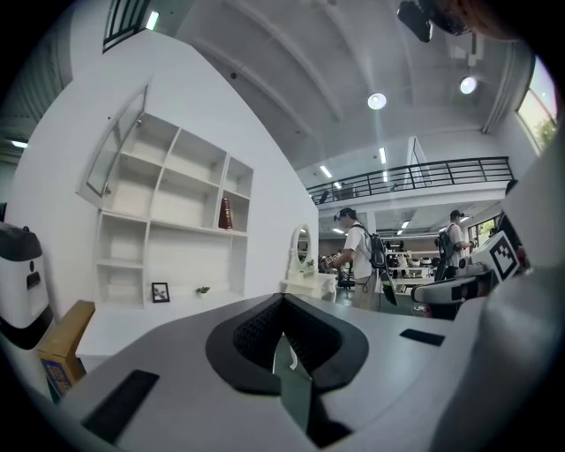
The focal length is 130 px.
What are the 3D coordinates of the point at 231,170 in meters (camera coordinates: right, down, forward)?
(-0.492, -0.547, 1.191)

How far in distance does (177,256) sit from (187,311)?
0.426 m

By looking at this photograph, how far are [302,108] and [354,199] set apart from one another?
11.058 feet

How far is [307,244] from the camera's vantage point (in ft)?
7.691

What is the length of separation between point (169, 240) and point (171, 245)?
42 mm

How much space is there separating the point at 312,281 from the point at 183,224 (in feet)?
5.359

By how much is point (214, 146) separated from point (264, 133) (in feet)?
3.818

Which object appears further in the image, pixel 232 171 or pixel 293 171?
pixel 293 171

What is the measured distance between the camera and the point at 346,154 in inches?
174.98

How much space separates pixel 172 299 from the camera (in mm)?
702

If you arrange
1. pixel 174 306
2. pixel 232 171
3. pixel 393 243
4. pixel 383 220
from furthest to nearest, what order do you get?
1. pixel 383 220
2. pixel 393 243
3. pixel 232 171
4. pixel 174 306

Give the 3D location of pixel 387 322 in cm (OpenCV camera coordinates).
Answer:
(5.2, 4.7, 4.7)

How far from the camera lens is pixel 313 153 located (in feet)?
15.267

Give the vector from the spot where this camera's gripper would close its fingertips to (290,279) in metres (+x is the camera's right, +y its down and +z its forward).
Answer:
(0.096, 0.667, 1.646)

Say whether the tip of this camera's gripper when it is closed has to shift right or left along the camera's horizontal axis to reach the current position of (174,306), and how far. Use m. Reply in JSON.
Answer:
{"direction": "left", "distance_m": 0.683}

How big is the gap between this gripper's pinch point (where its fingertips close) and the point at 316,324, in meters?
0.046

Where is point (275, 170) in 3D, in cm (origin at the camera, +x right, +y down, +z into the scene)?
(-9.4, -81.2, 183.0)

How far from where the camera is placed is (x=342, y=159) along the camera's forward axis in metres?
4.582

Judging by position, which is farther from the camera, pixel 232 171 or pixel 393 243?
pixel 393 243

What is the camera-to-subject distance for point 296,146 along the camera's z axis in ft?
15.163

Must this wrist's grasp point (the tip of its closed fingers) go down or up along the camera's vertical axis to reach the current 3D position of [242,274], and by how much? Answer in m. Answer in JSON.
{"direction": "down", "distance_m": 0.342}

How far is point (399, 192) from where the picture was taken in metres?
3.139

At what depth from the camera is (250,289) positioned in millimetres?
1310

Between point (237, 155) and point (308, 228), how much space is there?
60.71 inches

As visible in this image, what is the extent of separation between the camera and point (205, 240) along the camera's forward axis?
1.039m

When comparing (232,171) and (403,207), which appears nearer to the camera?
(232,171)

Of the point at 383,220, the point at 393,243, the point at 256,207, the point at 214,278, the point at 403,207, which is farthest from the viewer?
the point at 383,220
